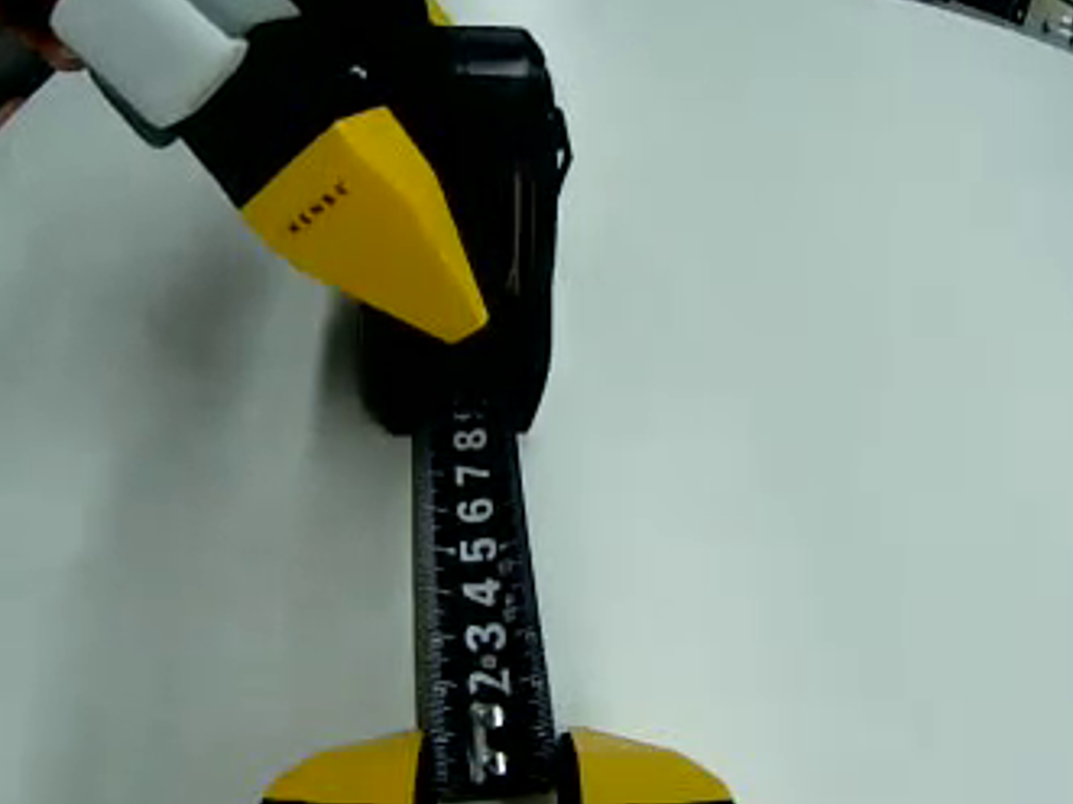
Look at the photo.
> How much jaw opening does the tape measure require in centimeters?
2.2 cm.
